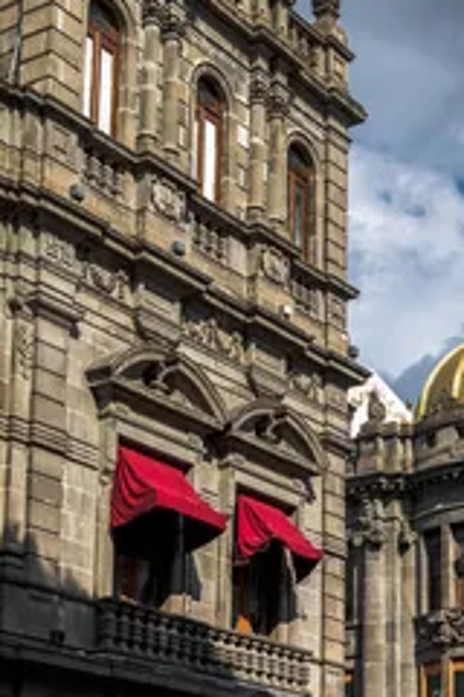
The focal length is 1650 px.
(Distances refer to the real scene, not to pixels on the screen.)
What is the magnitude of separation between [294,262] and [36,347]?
7.64m

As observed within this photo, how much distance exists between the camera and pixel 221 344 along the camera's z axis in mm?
27332

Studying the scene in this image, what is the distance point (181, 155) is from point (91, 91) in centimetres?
194

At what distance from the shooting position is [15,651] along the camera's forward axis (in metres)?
21.2

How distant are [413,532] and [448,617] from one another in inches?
115

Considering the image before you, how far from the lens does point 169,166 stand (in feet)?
86.5

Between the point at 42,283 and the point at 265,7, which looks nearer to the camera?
the point at 42,283

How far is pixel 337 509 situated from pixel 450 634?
15.2 m

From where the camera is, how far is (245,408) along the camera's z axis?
2714 centimetres

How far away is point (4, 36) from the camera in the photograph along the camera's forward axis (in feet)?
83.4

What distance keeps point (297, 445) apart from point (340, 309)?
11.2ft

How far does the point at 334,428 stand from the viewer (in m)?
30.0

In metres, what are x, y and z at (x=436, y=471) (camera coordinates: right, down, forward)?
(5.59, 3.36, 44.92)

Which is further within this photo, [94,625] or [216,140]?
[216,140]

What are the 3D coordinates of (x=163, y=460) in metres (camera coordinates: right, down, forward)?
(-1.04, 1.72, 25.46)

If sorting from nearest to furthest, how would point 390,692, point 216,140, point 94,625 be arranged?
point 94,625 → point 216,140 → point 390,692

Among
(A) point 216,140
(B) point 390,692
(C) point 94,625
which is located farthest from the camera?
(B) point 390,692

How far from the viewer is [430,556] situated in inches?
1781

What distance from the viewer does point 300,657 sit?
27.3 meters

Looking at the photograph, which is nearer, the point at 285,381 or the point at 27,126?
the point at 27,126

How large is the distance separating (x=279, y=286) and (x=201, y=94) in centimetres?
350

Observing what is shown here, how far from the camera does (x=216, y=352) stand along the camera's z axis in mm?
27107

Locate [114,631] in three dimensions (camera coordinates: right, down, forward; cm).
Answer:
(-166, 398, 2321)
